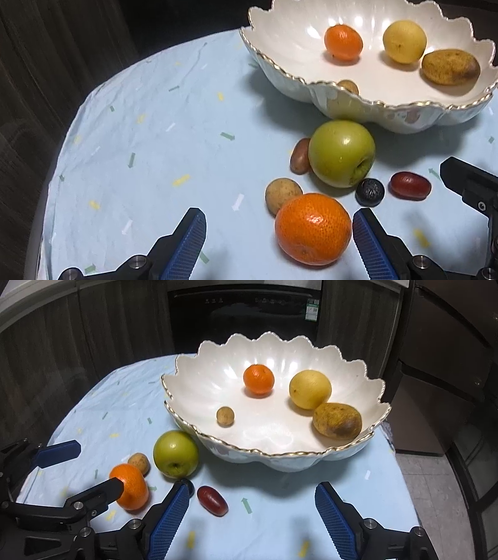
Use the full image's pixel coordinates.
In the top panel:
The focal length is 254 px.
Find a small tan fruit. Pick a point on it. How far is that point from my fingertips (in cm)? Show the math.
Where the fingertips would meet: at (278, 211), depth ≈ 13.1 cm
Small tan fruit: at (283, 194), depth ≈ 16.5 cm
Ahead = object depth − fingertip depth = 16.5 − 13.1 = 3.4 cm
Right of the fingertips ≈ 0.3 cm
Down from the fingertips ≈ -0.3 cm
Total distance = √(ahead² + right² + down²) = √(3.4² + 0.3² + (-0.3)²) = 3.4 cm
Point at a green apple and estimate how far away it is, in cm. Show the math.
Position in the image: (341, 153)
Opposite edges: (327, 184), (353, 121)
Apparent span = √((353 − 327)² + (184 − 121)²) = 68 px
Physical span ≈ 4.7 cm
Depth = focal length × physical span / apparent span = 254 × 4.7 / 68 = 17.6 cm
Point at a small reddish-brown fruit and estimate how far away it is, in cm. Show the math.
Position in the image: (301, 155)
Opposite edges: (299, 140), (300, 175)
Apparent span = √((300 − 299)² + (175 − 140)²) = 35 px
Physical span ≈ 2.7 cm
Depth = focal length × physical span / apparent span = 254 × 2.7 / 35 = 19.6 cm
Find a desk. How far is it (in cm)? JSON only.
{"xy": [150, 134], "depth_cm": 24.1}
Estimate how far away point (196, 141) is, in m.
0.23
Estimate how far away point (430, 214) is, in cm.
16.1
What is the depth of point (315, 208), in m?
0.14
